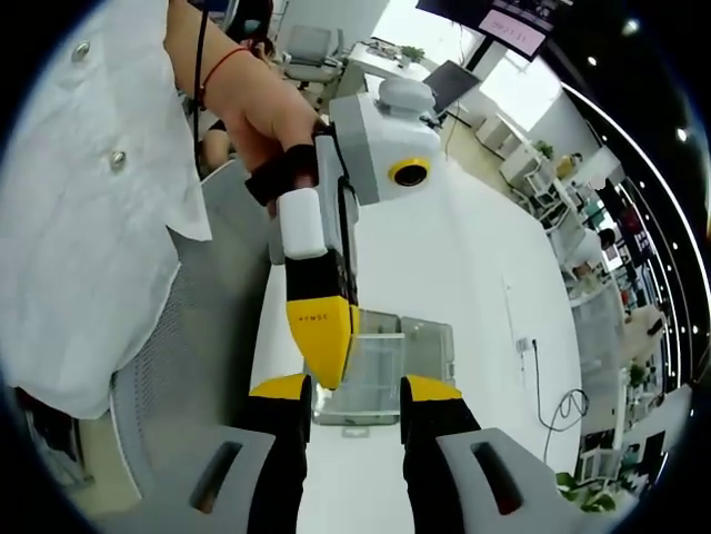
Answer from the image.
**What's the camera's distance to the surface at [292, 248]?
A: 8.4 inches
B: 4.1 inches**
B

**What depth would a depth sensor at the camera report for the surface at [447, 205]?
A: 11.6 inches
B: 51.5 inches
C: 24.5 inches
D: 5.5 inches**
C

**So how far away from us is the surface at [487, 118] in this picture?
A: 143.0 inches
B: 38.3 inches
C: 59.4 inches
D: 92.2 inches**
A

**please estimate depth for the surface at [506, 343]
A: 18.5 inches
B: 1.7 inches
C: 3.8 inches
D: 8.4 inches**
A

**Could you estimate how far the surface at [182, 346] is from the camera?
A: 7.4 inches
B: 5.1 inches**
A

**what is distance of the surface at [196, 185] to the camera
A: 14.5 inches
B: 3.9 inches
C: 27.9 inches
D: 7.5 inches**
D

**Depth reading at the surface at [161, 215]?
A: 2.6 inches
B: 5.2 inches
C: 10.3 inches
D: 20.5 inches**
B

